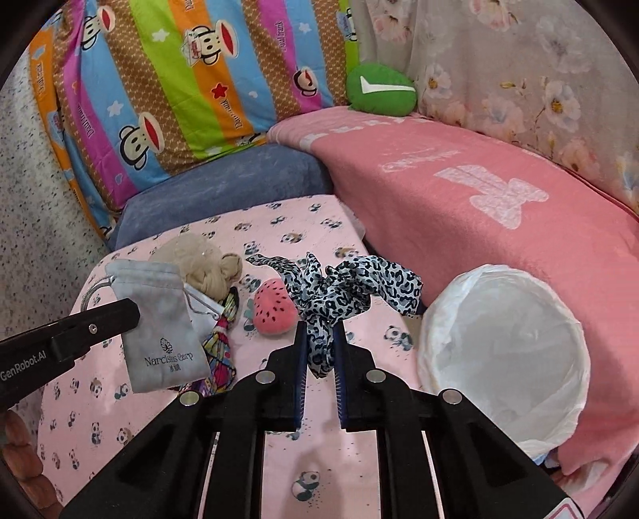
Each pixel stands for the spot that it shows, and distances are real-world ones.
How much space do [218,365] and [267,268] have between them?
168 mm

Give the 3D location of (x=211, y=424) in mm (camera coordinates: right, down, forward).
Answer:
(-35, 49, 61)

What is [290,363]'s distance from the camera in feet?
0.28

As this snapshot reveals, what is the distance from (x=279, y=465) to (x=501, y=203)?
0.52 meters

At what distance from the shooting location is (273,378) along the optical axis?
0.249 feet

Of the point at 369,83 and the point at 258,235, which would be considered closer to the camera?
the point at 258,235

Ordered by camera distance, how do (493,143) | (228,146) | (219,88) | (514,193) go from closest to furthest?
(514,193) < (493,143) < (219,88) < (228,146)

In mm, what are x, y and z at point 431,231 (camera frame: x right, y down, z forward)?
(205, -69, 426)

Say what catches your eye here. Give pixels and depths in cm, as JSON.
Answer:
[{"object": "bin", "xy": [507, 351], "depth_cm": 32.3}, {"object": "watermelon plush", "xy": [276, 310], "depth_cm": 27.0}, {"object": "pink blanket", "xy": [460, 191], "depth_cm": 39.3}, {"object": "colourful cloth", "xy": [219, 351], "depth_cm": 25.2}, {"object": "pouch", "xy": [160, 323], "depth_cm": 13.7}, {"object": "black-and-white leopard-print cloth", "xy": [343, 291], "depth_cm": 12.5}]

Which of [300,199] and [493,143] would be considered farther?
[493,143]

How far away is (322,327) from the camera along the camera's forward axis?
0.384 feet

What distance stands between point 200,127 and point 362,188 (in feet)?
2.29

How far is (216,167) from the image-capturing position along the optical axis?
846 mm

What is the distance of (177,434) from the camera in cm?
4.7

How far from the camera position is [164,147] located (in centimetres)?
73.6

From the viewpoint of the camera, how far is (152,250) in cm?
46.1

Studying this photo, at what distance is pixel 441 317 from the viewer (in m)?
0.25

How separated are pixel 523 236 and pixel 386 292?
0.35 m
